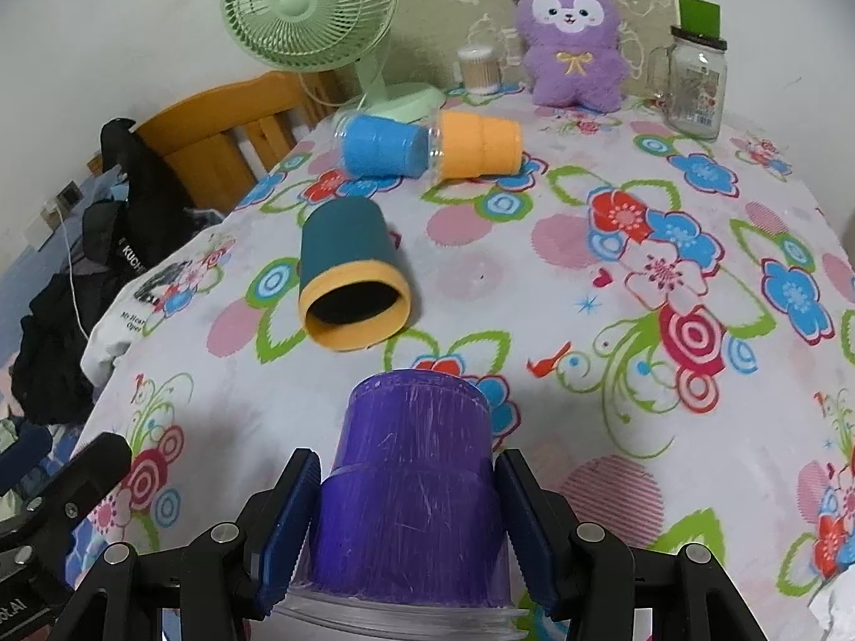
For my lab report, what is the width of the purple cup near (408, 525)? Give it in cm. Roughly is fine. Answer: 5 centimetres
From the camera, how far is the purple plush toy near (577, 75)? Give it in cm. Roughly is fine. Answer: 34 centimetres
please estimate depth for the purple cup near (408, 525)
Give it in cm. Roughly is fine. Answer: 8 centimetres
